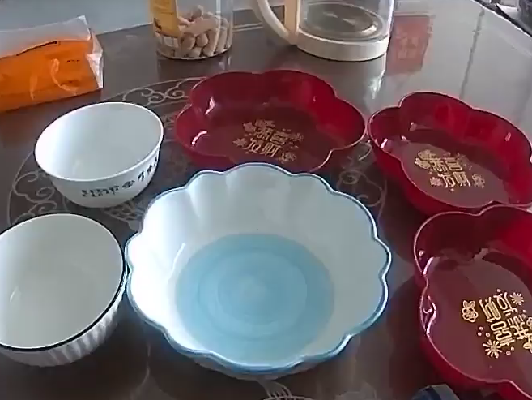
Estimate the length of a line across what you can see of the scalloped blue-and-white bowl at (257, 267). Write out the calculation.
True size ≈ 17.5 cm
Edge pixels: (127, 258), (386, 280)
Apparent size = √((386 − 127)² + (280 − 258)²) = 260 px
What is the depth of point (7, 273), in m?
0.346
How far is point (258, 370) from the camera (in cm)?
27.3
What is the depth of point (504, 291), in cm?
34.7
